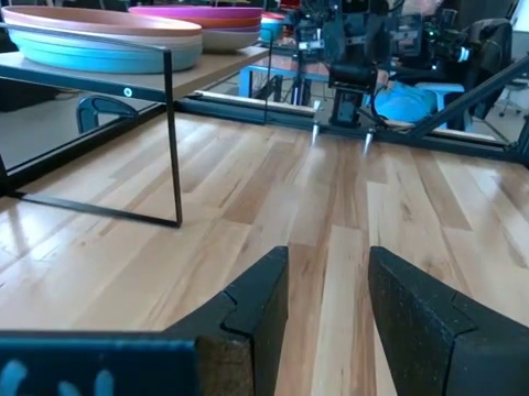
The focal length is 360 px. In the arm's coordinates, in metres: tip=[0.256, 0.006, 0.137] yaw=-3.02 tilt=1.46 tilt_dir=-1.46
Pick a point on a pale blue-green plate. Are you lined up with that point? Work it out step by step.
Pale blue-green plate: pixel (100, 44)
Where the gripper would land if lowered straight down: below the image
Offset right in the image ≈ -0.193 m
Offset up in the image ≈ 0.252 m
Image right, in the arm's axes = (cos(yaw), sin(yaw)) = (cos(-3.02), sin(-3.02)) = (-0.993, -0.121)
Image up, in the arm's axes = (-sin(yaw), cos(yaw)) = (0.121, -0.993)
Move = offset right × image right + offset up × image up = -0.193 × (-0.993, -0.121) + 0.252 × (0.121, -0.993) = (0.222, -0.227) m
Goal = tip + move = (0.256, 0.006) + (0.222, -0.227) = (0.478, -0.221) m
Length of the move = √(0.222² + (-0.227)²) = 0.318 m
Lined up (within 0.02 m)? 0.318 ≥ 0.02, so no
